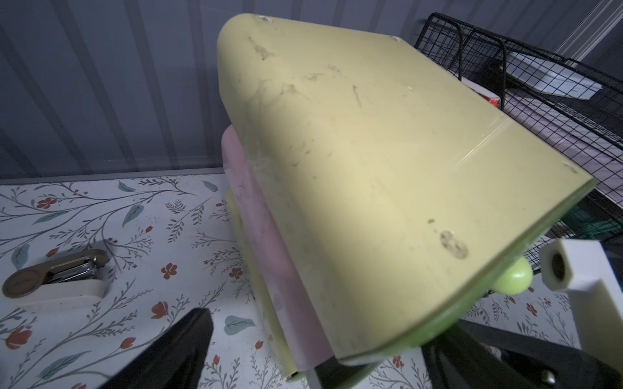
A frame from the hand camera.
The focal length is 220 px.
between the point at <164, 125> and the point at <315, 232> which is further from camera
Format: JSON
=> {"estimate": "point at <164, 125>"}
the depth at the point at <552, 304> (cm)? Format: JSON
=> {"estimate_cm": 35.7}
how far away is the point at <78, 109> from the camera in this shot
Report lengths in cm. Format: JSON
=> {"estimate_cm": 26.6}
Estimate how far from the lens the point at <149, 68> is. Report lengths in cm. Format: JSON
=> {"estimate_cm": 26.0}
